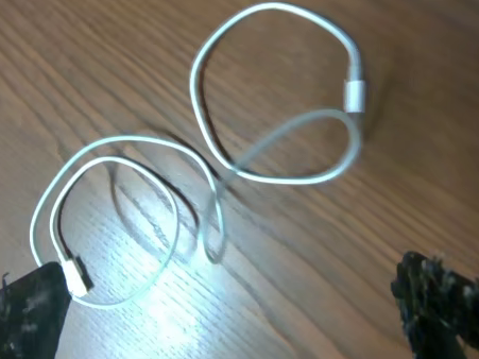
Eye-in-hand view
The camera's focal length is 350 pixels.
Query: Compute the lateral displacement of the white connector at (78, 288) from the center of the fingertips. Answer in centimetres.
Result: Left: 10.7 centimetres.
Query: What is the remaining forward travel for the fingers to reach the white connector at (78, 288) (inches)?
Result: 4.7 inches.
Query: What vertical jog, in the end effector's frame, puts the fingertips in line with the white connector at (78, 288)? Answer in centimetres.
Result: Down: 11.5 centimetres.
